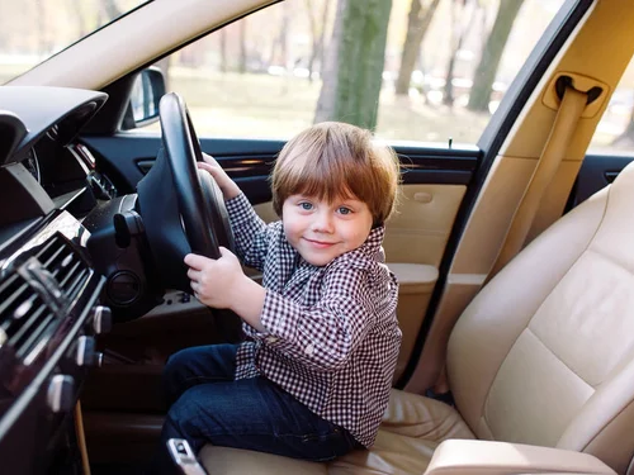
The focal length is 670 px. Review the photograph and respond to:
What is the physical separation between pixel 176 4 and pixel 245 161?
68cm

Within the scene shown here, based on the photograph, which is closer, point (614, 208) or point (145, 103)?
point (614, 208)

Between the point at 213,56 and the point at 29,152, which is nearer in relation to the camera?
the point at 29,152

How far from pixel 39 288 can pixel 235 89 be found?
1811 mm

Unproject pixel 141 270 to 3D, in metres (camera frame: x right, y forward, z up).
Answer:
(-0.37, 1.40, -0.07)

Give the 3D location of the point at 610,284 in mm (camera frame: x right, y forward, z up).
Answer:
(700, 1589, -112)

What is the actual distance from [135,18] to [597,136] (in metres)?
1.58

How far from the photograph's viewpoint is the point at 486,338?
1.76m

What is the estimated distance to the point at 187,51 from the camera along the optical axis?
1.73m

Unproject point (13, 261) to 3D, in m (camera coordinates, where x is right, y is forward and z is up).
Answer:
(-0.47, 1.03, -0.04)

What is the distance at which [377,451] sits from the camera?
1.54 metres

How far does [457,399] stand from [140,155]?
1.15m

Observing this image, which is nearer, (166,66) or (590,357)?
(590,357)

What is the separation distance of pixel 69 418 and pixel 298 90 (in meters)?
1.97

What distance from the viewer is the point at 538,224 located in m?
2.29

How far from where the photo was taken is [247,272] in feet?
6.80

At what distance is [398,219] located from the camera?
2267 mm

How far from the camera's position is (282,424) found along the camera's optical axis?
1397 mm

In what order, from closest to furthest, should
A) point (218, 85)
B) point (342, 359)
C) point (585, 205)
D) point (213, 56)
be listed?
point (342, 359) → point (585, 205) → point (213, 56) → point (218, 85)

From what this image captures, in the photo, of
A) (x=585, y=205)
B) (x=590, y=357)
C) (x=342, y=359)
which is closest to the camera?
(x=342, y=359)

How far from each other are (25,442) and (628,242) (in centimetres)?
138

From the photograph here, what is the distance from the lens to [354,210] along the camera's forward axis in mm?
1361

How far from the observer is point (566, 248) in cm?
176
